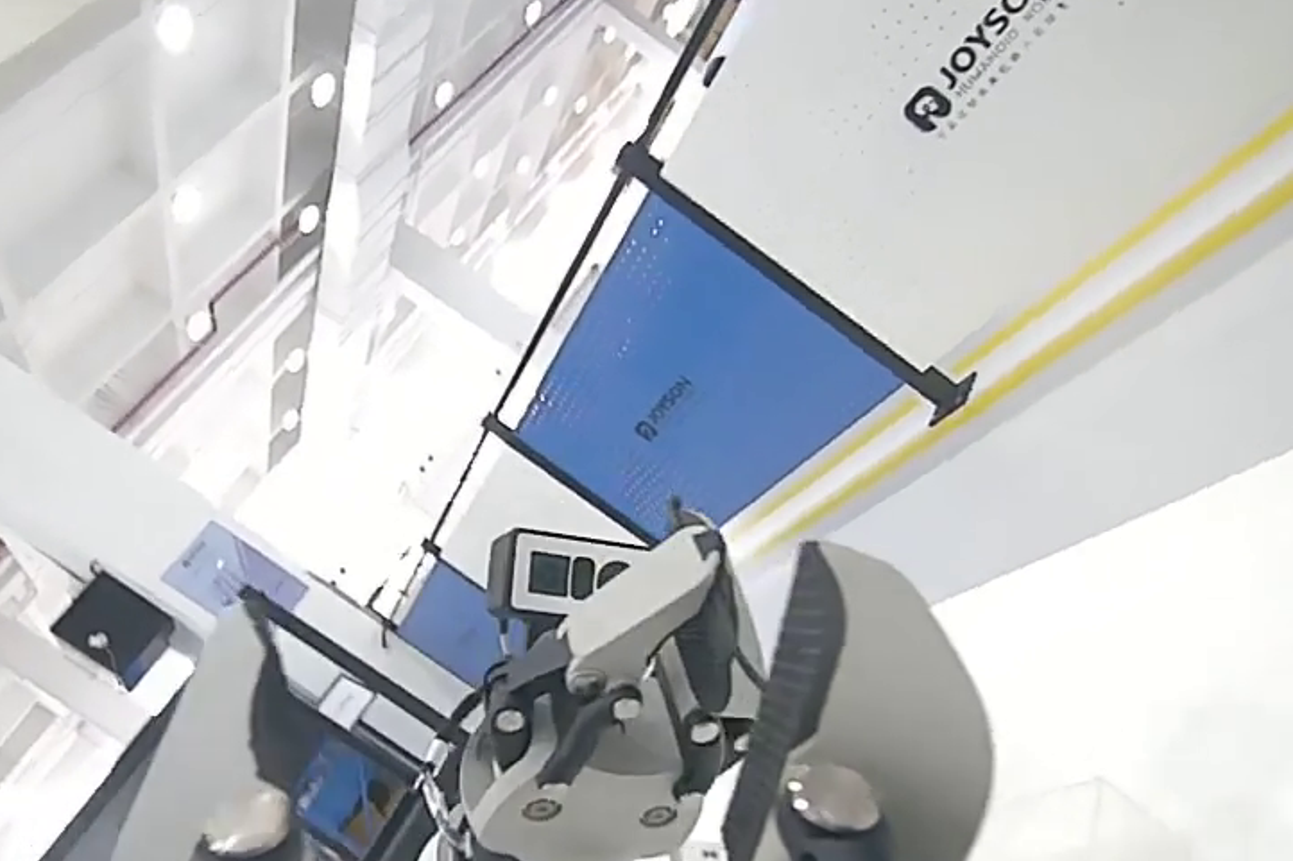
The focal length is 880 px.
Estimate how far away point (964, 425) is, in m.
2.090
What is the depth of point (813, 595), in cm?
10.6
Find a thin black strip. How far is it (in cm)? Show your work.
Position in the image: (636, 163)
Edge pixels: (624, 148), (955, 406)
Apparent size = √((955 - 624)² + (406 - 148)²) = 420 px
True size ≈ 101.1 cm
Depth = focal length · true size / apparent size = 880 · 101.1 / 420 = 211.8 cm
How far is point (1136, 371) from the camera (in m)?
1.518
